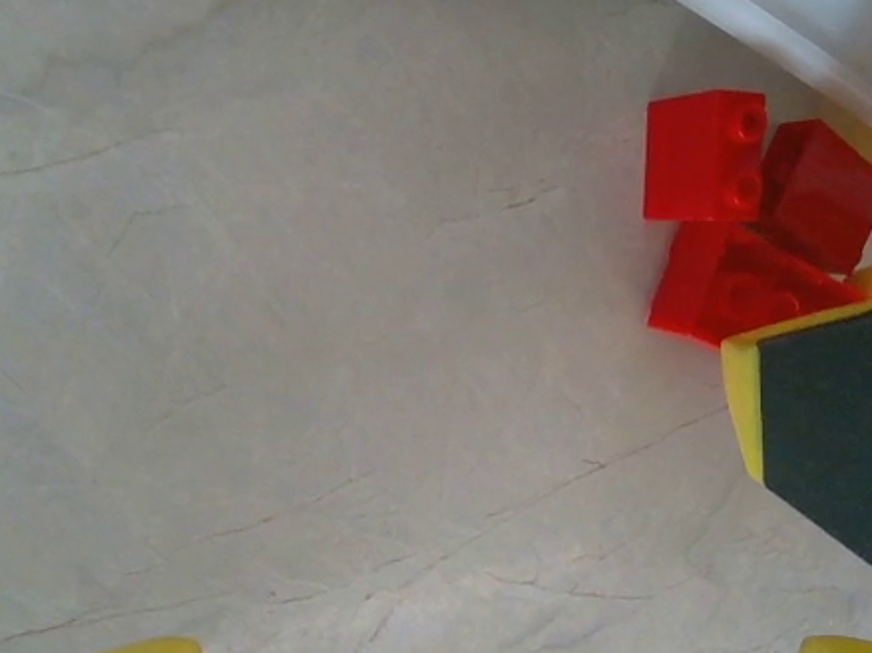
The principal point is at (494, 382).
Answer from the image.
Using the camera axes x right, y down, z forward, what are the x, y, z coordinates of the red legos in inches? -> (2.5, -1.7, 7.8)
